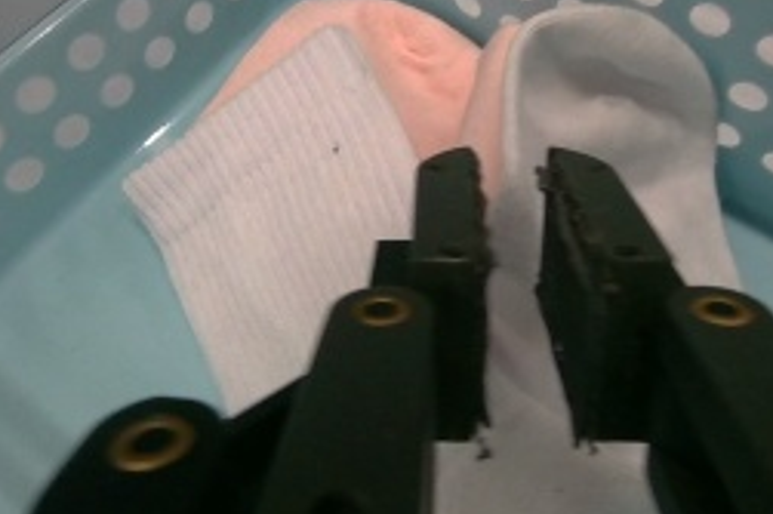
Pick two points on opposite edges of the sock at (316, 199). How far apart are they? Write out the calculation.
Physical span ≈ 6.8 cm
Edges: (173, 277), (411, 148)
Apparent span = √((411 − 173)² + (277 − 148)²) = 271 px
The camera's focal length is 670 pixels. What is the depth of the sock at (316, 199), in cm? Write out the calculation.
Depth = focal length × physical span ÷ apparent span = 670 × 6.8 ÷ 271 = 16.8 cm
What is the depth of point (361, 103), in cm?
16.9
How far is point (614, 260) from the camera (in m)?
0.076
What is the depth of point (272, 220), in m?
0.163
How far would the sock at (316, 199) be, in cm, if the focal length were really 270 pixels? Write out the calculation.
Depth = focal length × physical span ÷ apparent span = 270 × 6.8 ÷ 271 = 6.8 cm
